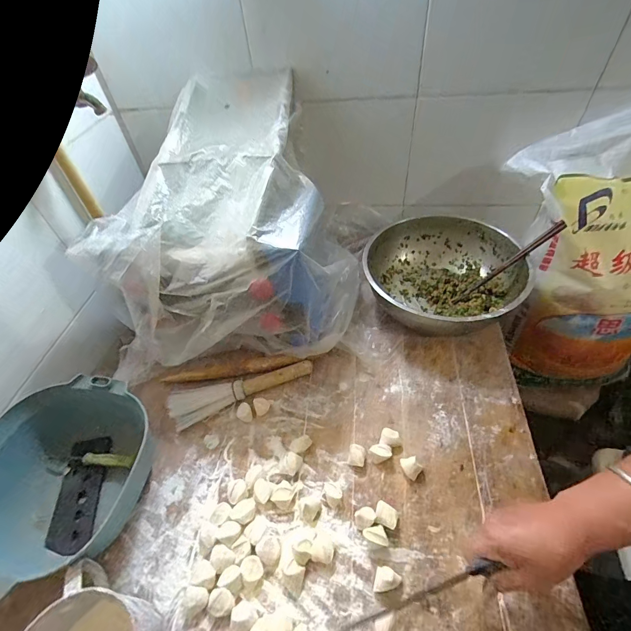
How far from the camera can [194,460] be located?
0.565 metres

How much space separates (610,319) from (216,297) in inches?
30.96

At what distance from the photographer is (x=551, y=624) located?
0.398 meters

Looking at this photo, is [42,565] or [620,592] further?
[620,592]

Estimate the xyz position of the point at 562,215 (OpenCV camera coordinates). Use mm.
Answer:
(473, -191, 673)

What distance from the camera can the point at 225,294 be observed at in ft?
1.733

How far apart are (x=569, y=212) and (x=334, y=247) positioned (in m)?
0.461

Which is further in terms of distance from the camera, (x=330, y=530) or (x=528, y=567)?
(x=330, y=530)

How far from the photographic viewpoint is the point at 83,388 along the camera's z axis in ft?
1.790

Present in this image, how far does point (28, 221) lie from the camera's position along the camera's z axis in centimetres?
62.3

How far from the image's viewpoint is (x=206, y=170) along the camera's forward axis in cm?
59.0

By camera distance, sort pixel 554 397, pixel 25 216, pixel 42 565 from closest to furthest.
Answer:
1. pixel 42 565
2. pixel 25 216
3. pixel 554 397

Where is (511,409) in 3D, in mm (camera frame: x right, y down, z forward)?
(319, 153, 572)

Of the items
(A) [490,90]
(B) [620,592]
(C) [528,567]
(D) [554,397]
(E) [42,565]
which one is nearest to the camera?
(C) [528,567]

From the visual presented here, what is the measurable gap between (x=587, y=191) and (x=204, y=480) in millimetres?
857

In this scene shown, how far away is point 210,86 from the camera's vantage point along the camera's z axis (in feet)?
2.281

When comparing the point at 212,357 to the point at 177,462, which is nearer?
the point at 177,462

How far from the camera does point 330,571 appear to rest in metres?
0.448

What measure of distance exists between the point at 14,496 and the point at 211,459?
278 mm

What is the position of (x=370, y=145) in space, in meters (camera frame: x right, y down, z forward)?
(0.151, -0.465, 0.962)

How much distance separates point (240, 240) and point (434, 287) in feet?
1.446

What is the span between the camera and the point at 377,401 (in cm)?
60.4

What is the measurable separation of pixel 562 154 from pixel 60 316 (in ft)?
3.354
